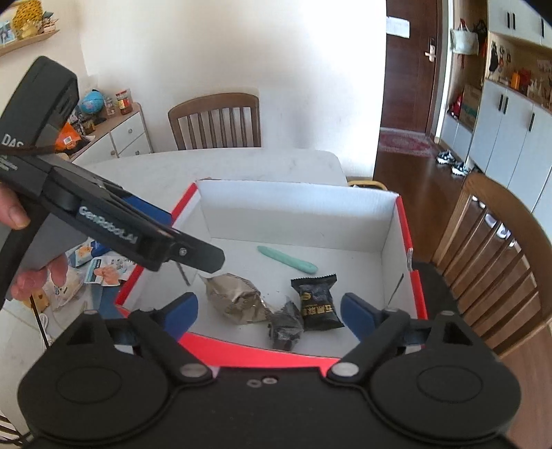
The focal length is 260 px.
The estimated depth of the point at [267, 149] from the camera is 0.645 m.
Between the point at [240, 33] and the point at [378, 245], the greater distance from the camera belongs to the point at [240, 33].
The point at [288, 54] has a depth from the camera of 0.970 m.
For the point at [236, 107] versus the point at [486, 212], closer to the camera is the point at [486, 212].
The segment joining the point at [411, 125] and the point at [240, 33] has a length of 2.478 m.
